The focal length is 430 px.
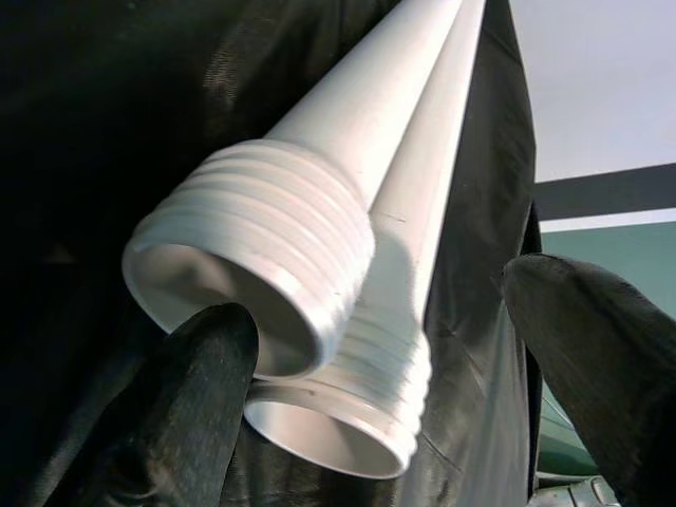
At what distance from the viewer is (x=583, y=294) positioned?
0.074 m

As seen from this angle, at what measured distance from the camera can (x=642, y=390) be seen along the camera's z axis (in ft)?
0.195

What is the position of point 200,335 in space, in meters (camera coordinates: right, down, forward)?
(-0.024, 0.015, 0.075)

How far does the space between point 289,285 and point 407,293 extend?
5.0 centimetres

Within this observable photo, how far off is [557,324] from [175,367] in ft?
0.226

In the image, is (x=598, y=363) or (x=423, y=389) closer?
(x=598, y=363)

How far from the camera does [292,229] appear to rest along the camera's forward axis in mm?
87

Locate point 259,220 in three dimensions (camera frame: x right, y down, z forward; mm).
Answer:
(-16, -6, 85)

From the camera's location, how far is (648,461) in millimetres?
61

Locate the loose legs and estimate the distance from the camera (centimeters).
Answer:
[286,274], 8.4 centimeters

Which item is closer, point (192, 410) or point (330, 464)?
point (192, 410)

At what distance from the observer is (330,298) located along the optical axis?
87mm

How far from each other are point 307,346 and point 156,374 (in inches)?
1.25

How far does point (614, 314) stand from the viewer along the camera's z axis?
6.8 cm

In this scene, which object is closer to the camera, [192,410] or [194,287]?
[192,410]

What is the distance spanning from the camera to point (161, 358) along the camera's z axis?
6.9 centimetres

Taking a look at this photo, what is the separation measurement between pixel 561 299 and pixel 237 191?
0.066 meters

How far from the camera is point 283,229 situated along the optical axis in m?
0.086
